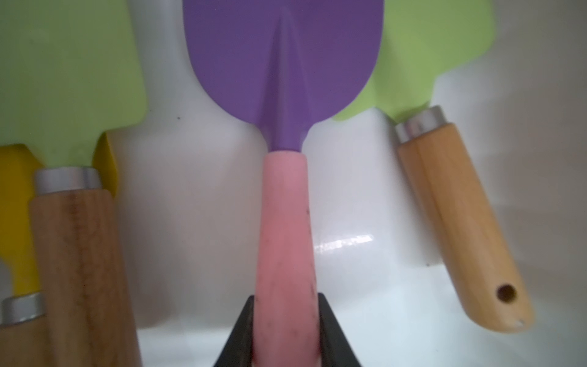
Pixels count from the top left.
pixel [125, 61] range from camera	7.3 centimetres
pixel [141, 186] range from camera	9.0 centimetres
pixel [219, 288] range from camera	10.1 centimetres
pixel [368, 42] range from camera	7.8 centimetres
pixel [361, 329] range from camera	11.2 centimetres
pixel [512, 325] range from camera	8.0 centimetres
